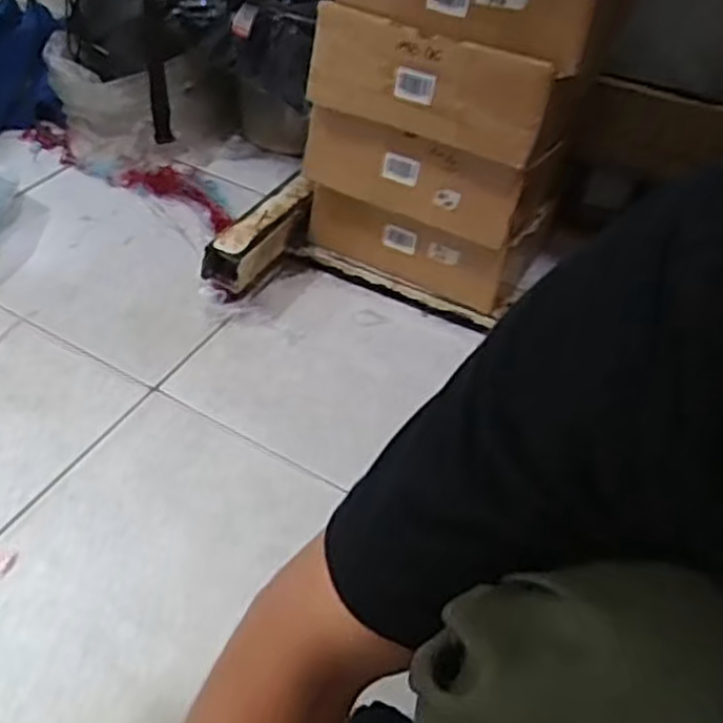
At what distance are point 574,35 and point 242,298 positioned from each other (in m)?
0.45

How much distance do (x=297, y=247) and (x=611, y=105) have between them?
40.5cm

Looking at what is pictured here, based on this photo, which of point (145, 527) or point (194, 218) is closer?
point (145, 527)

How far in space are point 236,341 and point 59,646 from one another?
374 mm

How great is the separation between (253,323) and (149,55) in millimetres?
469

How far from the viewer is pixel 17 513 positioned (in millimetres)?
685

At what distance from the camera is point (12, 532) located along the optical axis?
2.203 feet

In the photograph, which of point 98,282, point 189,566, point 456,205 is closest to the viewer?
point 189,566

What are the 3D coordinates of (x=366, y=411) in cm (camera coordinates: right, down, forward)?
(0.2, 5.0, 81.4)

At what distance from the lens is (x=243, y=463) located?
2.468ft

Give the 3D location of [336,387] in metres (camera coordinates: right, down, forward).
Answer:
(-0.029, 0.026, 0.838)

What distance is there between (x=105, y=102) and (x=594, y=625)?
1.01 meters

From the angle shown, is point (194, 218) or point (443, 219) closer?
point (443, 219)

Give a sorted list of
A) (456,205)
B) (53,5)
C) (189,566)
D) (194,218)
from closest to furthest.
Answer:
(189,566) < (456,205) < (194,218) < (53,5)

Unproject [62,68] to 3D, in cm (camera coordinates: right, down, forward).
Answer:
(-43.8, -42.9, 106.4)

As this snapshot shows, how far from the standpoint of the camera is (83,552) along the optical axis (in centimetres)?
67.0

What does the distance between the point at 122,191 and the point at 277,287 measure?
289 mm

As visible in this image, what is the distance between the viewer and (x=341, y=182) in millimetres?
880

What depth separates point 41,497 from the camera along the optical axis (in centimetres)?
69.8

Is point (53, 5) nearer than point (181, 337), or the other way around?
point (181, 337)

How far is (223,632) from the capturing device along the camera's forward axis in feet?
2.06

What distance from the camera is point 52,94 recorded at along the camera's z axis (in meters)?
1.13

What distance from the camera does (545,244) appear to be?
106.4cm
